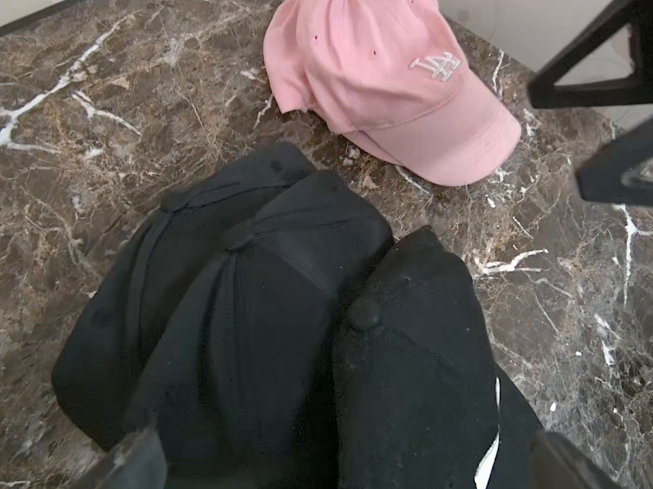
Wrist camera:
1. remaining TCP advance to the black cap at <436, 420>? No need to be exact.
around 2 inches
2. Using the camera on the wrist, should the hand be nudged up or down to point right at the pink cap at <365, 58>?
up
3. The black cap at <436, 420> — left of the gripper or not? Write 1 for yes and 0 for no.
0
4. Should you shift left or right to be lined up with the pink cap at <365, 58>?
right
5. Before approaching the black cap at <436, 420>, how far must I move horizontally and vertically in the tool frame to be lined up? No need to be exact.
right 2 inches / down 2 inches
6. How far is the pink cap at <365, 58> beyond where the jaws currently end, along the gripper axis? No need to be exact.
around 13 inches
